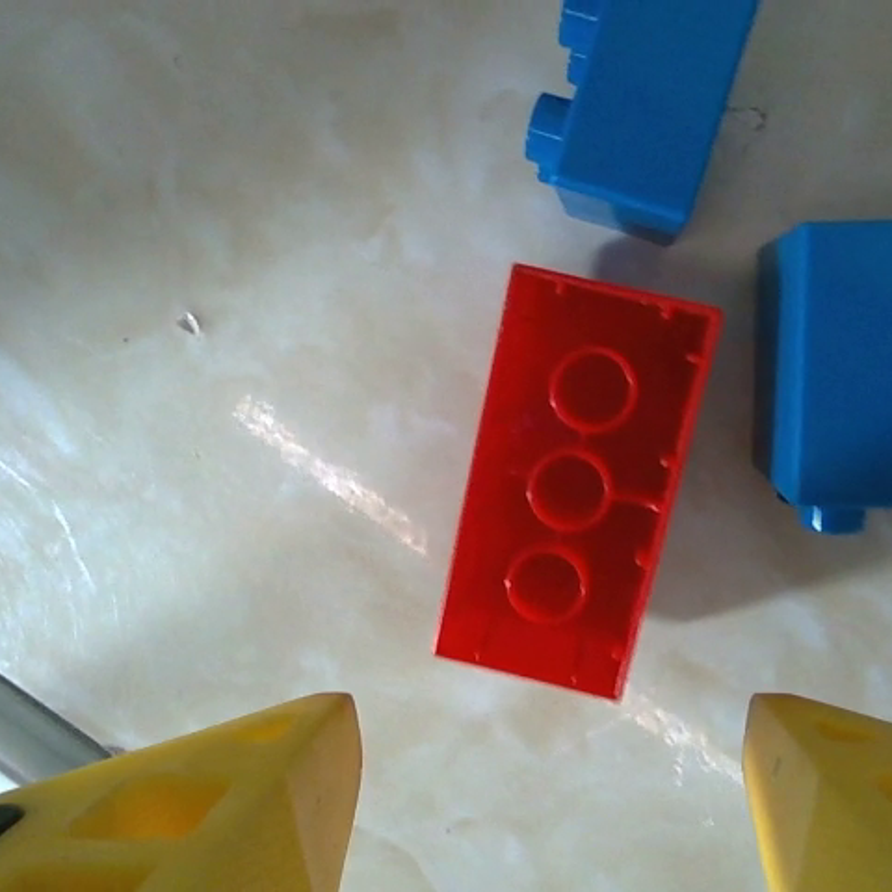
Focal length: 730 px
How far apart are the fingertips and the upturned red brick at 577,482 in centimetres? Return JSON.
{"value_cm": 3.6}
